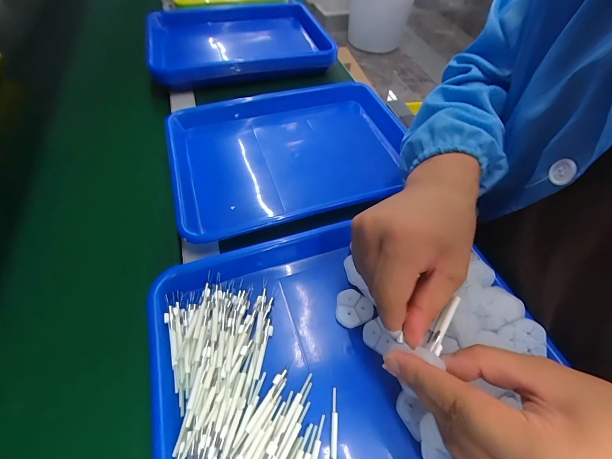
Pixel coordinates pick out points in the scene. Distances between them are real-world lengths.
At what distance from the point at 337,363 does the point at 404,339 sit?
3.31 inches

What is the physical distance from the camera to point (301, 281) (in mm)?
322

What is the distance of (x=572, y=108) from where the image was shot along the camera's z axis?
0.209 metres

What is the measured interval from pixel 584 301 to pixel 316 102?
0.425 metres

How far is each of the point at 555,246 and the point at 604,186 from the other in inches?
2.47

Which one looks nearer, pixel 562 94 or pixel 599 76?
pixel 599 76

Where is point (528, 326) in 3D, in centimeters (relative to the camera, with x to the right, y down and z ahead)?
(19.8, 8.6, 25.6)

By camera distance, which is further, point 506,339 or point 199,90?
point 199,90

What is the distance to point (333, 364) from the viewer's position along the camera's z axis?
0.865ft

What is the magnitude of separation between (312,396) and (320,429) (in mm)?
23

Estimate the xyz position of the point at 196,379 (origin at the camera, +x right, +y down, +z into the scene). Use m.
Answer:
(-0.088, 0.120, 0.231)

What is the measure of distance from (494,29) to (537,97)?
118 millimetres

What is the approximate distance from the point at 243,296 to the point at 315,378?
10.0 centimetres

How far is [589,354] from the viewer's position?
0.228 m

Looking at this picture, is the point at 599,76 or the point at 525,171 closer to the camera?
the point at 599,76

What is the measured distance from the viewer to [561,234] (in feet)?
0.772

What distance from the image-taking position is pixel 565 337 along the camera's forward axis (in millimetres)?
246

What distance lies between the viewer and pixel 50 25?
77.2 cm

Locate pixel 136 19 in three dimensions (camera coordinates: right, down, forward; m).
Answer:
(-0.427, -0.530, 0.727)

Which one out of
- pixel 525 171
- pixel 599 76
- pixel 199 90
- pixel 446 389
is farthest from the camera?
pixel 199 90

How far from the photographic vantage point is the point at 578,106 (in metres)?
0.204

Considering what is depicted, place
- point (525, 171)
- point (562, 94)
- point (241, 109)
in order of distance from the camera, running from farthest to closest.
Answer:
point (241, 109) > point (525, 171) > point (562, 94)

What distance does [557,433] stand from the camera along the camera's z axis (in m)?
0.134
